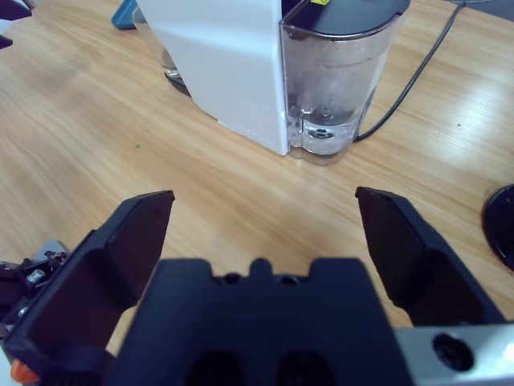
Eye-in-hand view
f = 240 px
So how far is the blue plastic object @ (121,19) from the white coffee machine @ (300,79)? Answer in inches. 22.1 in
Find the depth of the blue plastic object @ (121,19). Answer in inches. 20.5 in
